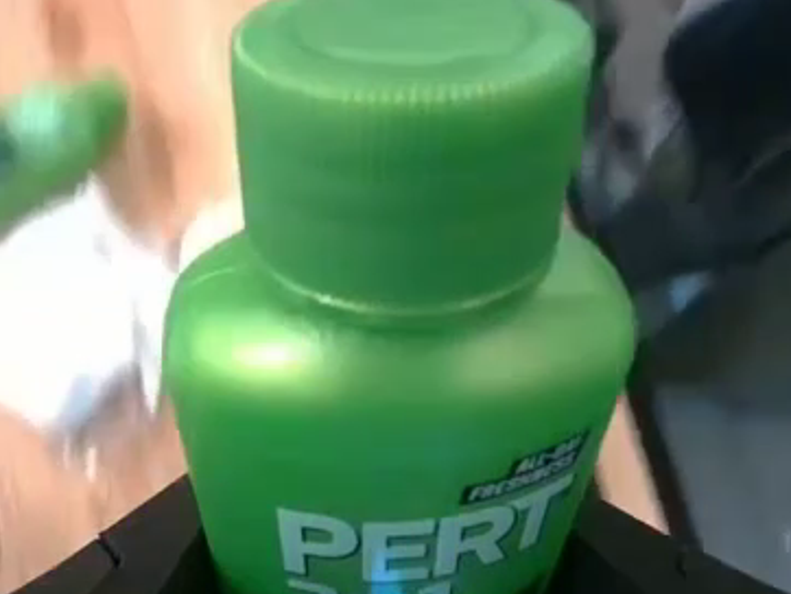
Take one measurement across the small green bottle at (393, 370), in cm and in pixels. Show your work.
True span ≈ 3.9 cm
Edges: (164, 370), (628, 370)
Span in pixels = 628 − 164 = 464 px
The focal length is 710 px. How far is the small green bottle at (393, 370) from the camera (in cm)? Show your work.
Distance from the camera = focal length × true span ÷ span in pixels = 710 × 3.9 ÷ 464 = 6.0 cm
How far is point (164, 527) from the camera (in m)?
0.08
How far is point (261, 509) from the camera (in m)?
0.06
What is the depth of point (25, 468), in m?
0.27
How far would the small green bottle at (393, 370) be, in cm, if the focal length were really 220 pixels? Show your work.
Distance from the camera = focal length × true span ÷ span in pixels = 220 × 3.9 ÷ 464 = 1.8 cm
